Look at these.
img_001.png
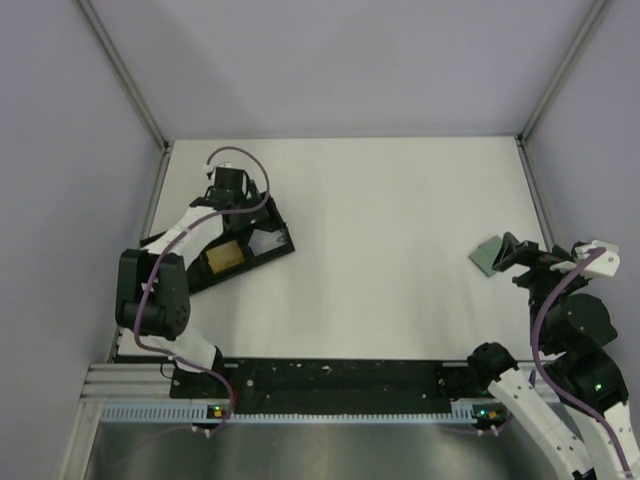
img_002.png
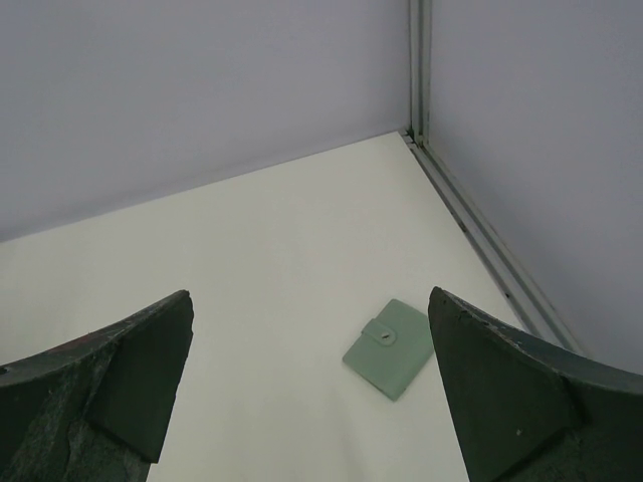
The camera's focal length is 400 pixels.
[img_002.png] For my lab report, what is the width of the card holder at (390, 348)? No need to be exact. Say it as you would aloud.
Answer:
Three inches
